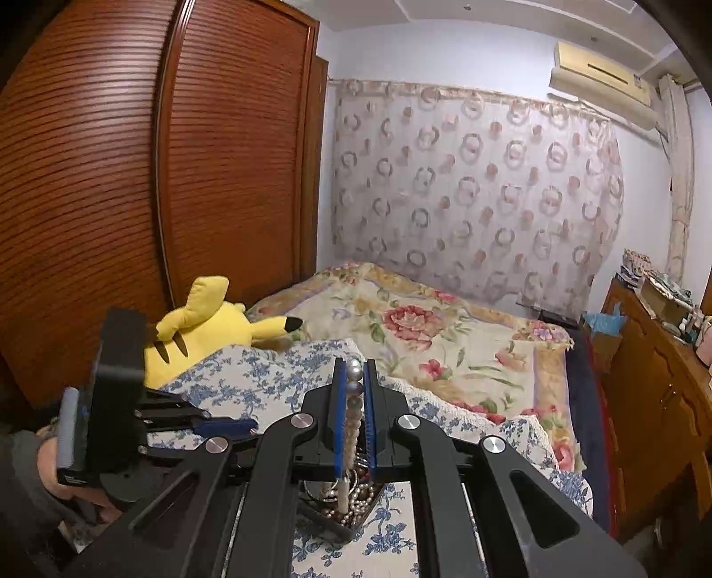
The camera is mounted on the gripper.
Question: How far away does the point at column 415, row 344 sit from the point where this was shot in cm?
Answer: 100

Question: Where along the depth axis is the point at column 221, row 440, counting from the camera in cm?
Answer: 6

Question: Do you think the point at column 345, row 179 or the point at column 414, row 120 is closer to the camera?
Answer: point at column 414, row 120

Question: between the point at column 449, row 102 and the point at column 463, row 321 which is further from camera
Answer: point at column 449, row 102

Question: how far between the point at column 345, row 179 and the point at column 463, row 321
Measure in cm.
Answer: 154

